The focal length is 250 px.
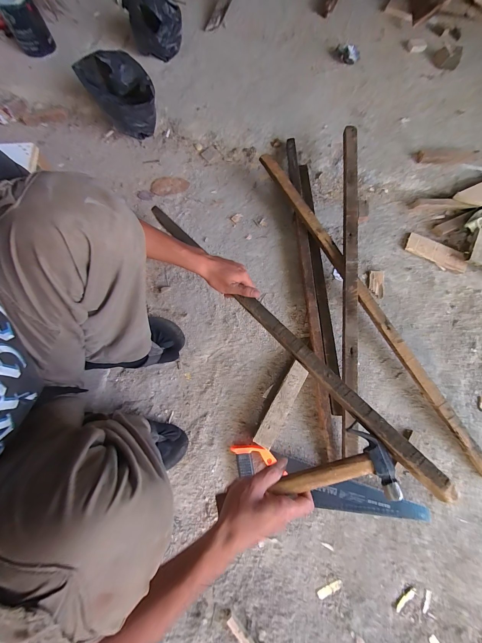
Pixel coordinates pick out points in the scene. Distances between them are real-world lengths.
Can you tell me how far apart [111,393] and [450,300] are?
3.107 ft

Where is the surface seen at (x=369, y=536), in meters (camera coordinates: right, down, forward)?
(0.284, 0.475, 0.544)

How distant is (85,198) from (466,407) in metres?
0.88

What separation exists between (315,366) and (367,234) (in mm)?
545

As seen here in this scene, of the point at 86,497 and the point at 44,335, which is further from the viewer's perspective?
the point at 44,335

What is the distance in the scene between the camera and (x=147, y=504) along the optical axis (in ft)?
0.68

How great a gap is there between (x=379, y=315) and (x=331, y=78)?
870 mm

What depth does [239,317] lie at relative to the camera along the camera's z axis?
66.8 centimetres

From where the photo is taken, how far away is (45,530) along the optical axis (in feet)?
0.56

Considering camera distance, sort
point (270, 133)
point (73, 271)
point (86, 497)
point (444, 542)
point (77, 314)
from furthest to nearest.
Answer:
point (270, 133), point (444, 542), point (77, 314), point (73, 271), point (86, 497)

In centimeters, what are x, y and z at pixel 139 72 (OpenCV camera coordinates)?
(-27.7, -67.6, 66.9)

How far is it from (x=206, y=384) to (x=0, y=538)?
465 mm

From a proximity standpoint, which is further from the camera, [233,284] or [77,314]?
[233,284]

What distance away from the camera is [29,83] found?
0.84 metres

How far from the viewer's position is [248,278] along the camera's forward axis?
50.1 centimetres

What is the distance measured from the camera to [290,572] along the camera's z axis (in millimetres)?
528

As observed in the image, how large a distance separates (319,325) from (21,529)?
60.7 cm

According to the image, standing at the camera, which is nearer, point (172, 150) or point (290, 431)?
point (290, 431)

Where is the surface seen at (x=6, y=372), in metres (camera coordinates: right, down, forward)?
(-0.233, 0.050, 0.244)

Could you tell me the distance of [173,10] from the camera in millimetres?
733

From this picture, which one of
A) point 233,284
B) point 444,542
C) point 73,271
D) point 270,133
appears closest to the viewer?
point 73,271

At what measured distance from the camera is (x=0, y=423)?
0.23 m

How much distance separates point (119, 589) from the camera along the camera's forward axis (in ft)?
0.59
